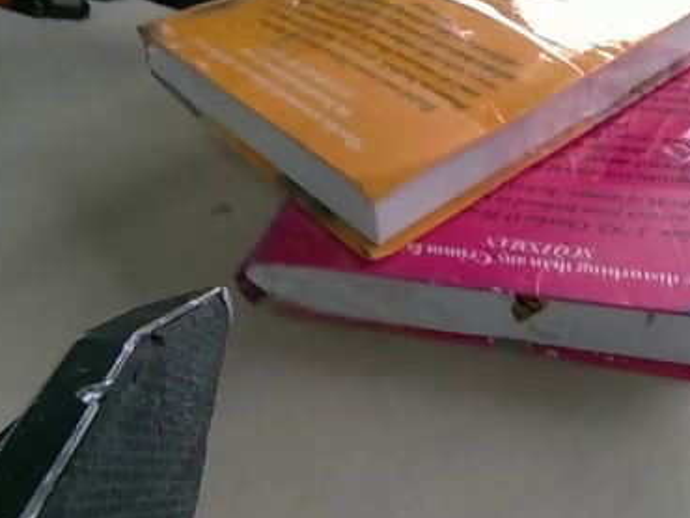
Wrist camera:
Behind the point at (685, 455), at a greater camera distance, sits the point at (431, 13), by 62 millimeters.
Between the point at (534, 125) and the point at (515, 511), the object deeper in the scene is the point at (534, 125).
Along the camera's viewing axis, the point at (614, 405) is 218 millimeters out.
The scene depth at the point at (450, 271) is 212 millimeters.
